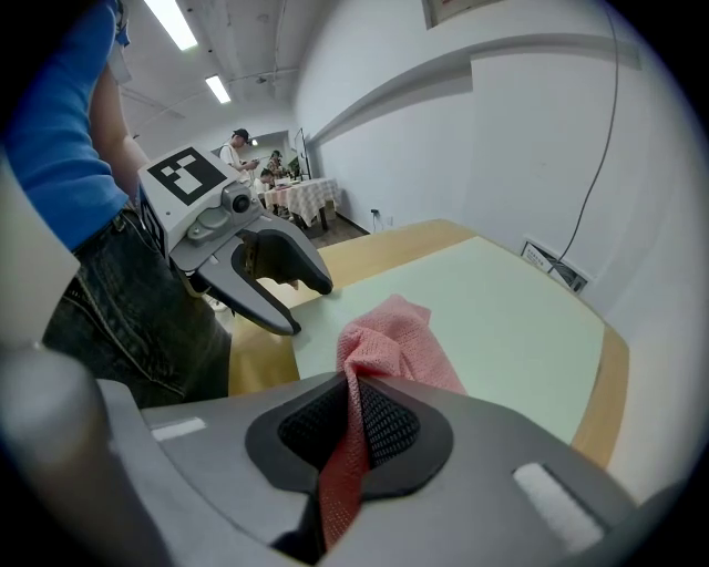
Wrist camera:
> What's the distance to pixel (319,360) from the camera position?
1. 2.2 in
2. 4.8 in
2
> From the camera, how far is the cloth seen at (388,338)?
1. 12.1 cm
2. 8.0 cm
1
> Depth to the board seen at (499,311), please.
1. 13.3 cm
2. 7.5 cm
1
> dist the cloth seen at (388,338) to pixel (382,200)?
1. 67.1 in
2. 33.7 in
1
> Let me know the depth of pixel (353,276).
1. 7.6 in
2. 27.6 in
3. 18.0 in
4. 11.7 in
4
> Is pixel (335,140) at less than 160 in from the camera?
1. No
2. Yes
2
